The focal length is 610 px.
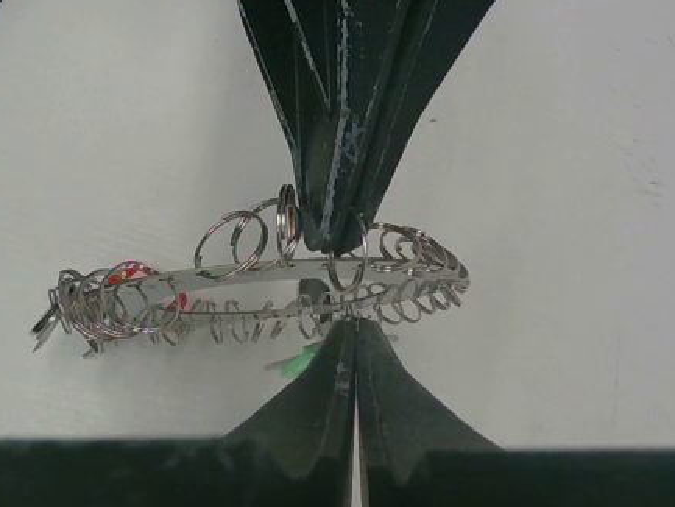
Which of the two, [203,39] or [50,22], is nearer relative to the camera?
[50,22]

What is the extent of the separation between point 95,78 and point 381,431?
332mm

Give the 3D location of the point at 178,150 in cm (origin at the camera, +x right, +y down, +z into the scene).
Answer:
(-9.2, -6.0, 35.9)

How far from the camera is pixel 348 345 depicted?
12.7cm

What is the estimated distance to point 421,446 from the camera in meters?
0.076

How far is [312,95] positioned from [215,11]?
269 millimetres

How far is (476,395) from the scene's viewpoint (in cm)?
37.9

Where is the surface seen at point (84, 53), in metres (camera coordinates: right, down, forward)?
(-0.146, -0.115, 0.358)

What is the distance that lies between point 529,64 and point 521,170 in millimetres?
97

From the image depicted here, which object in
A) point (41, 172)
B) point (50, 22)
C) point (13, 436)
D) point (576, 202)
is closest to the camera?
point (13, 436)

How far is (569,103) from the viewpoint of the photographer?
481 millimetres

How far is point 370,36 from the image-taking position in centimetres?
13.4

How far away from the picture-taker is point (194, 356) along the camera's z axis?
32.8 centimetres

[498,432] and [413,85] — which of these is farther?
[498,432]

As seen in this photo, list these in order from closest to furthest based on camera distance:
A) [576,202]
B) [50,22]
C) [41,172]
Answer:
[41,172] → [50,22] → [576,202]

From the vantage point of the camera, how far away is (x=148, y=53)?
0.371 m

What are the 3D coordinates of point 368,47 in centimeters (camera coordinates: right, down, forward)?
(0.7, -4.5, 13.5)

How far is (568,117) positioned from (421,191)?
15.7cm

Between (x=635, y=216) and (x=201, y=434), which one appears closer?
(x=201, y=434)

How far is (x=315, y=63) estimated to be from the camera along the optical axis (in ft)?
0.499

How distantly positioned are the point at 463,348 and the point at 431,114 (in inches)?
6.54

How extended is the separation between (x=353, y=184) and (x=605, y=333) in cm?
34.1

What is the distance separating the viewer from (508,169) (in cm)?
44.0
